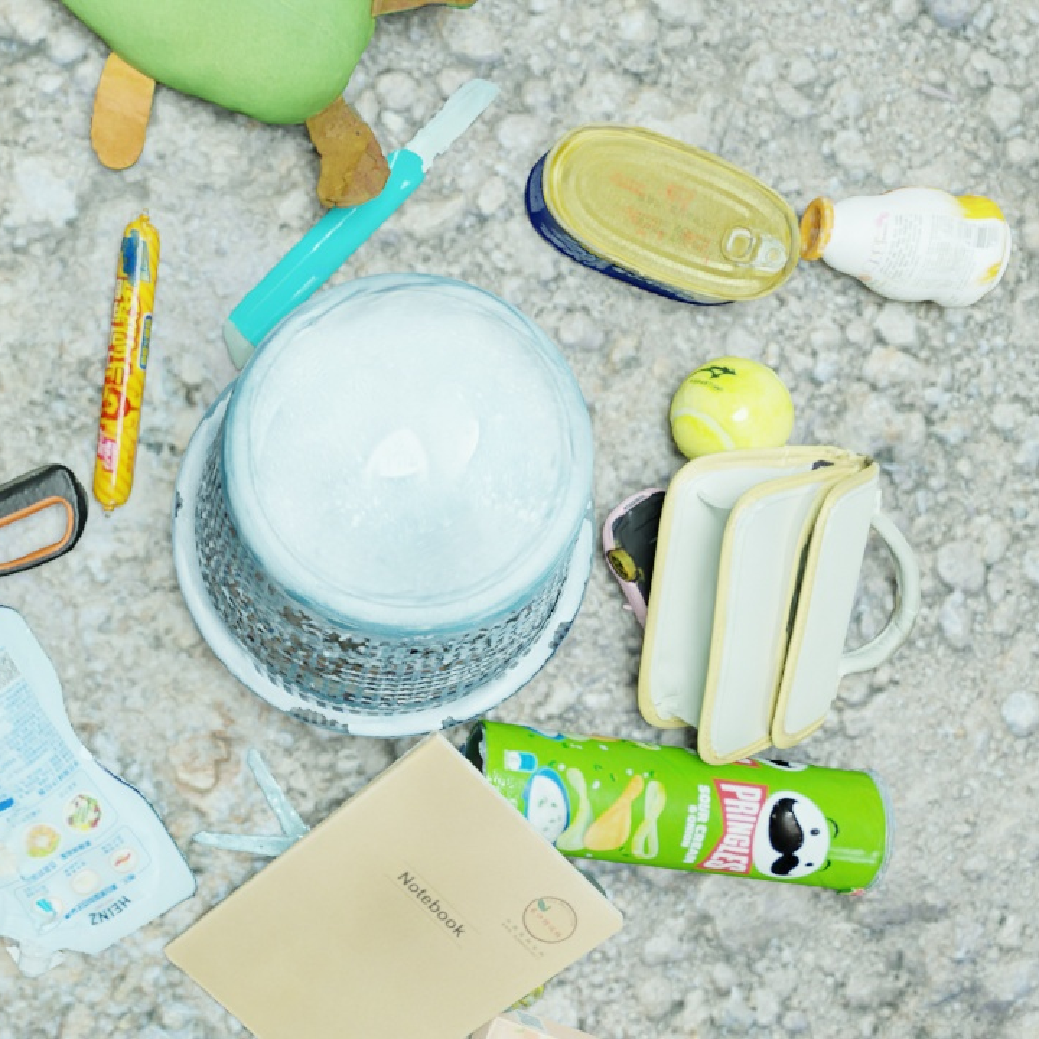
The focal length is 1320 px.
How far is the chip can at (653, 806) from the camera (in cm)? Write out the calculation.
Edges: (463, 754), (890, 812)
Real span across the view: about 23.8 cm
Span in the image = sqrt((890 - 463)^2 + (812 - 754)^2) = 431 px
Depth = focal length * real span / span in the image = 1320 * 23.8 / 431 = 72.9 cm
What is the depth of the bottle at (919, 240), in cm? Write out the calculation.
Edges: (800, 227), (1011, 256)
Real span across the view: about 11.8 cm
Span in the image = sqrt((1011 - 800)^2 + (256 - 227)^2) = 213 px
Depth = focal length * real span / span in the image = 1320 * 11.8 / 213 = 73.1 cm
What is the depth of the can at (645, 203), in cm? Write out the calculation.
Edges: (535, 163), (796, 264)
Real span across the view: about 15.3 cm
Span in the image = sqrt((796 - 535)^2 + (264 - 163)^2) = 280 px
Depth = focal length * real span / span in the image = 1320 * 15.3 / 280 = 72.1 cm
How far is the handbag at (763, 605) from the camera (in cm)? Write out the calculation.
Edges: (779, 448), (779, 748)
Real span across the view: about 16.3 cm
Span in the image = 748 - 448 = 300 px
Depth = focal length * real span / span in the image = 1320 * 16.3 / 300 = 71.7 cm
